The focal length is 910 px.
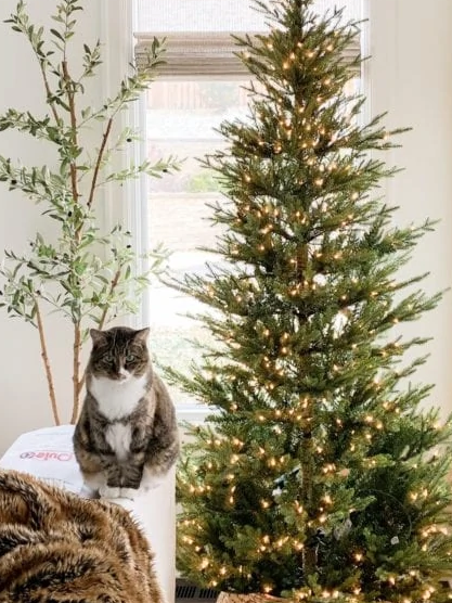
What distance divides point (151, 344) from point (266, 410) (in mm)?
1172

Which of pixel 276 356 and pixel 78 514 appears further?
pixel 276 356

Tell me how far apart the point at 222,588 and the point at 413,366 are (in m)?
0.82

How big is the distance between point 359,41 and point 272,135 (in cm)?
108

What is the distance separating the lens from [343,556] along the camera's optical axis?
252 cm

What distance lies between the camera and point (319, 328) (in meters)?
2.43

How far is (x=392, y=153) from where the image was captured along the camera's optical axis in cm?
334

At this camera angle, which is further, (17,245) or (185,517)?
(17,245)

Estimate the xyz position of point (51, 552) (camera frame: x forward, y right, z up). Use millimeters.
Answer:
(1382, -259, -374)

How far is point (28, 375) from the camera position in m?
3.55

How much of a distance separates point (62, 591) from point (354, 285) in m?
1.34

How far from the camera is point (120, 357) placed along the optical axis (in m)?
2.04

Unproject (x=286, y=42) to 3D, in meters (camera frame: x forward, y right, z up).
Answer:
(2.43, 0.16, 0.69)

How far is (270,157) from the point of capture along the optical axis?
2.47m

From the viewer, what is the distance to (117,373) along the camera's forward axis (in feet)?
6.68

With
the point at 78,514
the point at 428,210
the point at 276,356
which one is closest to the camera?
the point at 78,514

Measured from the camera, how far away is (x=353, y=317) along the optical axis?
8.09 ft

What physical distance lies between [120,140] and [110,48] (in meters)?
0.37

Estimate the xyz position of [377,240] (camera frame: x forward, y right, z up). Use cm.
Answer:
(250, 42, 17)

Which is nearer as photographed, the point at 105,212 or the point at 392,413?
the point at 392,413

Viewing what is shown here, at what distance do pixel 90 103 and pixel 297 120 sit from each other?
124 cm

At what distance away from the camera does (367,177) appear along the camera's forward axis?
8.09 ft

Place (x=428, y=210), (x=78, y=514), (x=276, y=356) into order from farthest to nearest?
(x=428, y=210), (x=276, y=356), (x=78, y=514)
